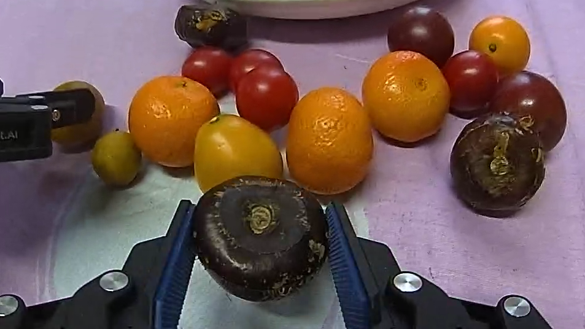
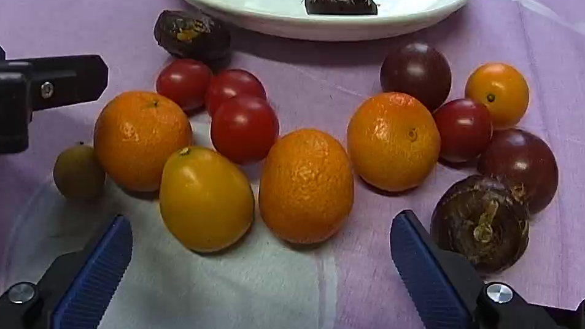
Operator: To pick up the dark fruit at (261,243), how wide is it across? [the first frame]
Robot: roughly 3.8 cm
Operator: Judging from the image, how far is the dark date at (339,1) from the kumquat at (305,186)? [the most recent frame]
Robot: roughly 11.9 cm
